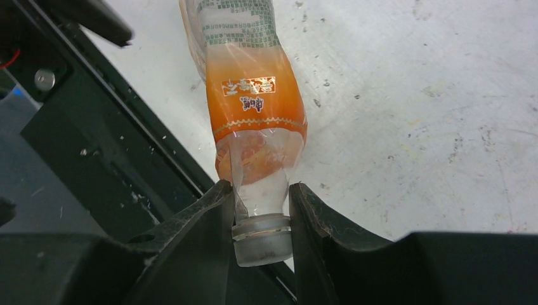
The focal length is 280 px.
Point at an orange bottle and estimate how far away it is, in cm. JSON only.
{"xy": [254, 101], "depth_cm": 11.8}
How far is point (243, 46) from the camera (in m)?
0.120
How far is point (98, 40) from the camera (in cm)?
35.2
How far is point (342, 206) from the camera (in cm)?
32.1
